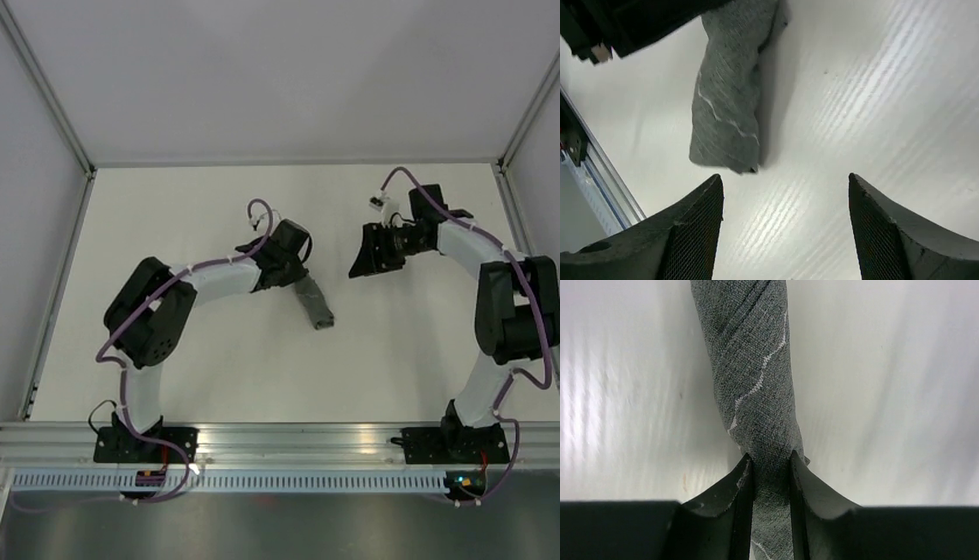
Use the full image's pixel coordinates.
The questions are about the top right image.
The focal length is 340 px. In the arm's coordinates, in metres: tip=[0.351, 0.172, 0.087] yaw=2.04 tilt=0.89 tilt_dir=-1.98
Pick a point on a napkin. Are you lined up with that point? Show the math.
Napkin: at (731, 55)
Spot straight below the gripper: (865, 143)
Error right in the image ≈ -0.086 m
Error up in the image ≈ 0.055 m
Image right, in the arm's axes = (cos(yaw), sin(yaw)) = (cos(2.04), sin(2.04)) = (-0.452, 0.892)
Image up, in the arm's axes = (-sin(yaw), cos(yaw)) = (-0.892, -0.452)
Move = error right × image right + error up × image up = -0.086 × (-0.452, 0.892) + 0.055 × (-0.892, -0.452) = (-0.010, -0.102) m
New position = tip + move = (0.351, 0.172) + (-0.010, -0.102) = (0.341, 0.070) m
Length of the move = √((-0.010)² + (-0.102)²) = 0.102 m
Lined up (within 0.02 m)? 0.102 ≥ 0.02, so no
